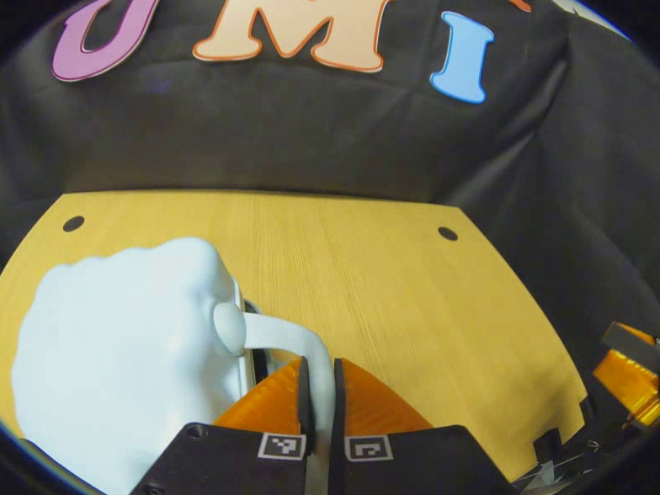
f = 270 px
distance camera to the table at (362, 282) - 0.42 m
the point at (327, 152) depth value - 0.54 m
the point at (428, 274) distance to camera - 0.47 m
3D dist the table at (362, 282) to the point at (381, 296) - 0.04 m
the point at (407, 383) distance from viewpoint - 0.29 m
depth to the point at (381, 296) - 0.41 m
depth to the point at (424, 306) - 0.41 m
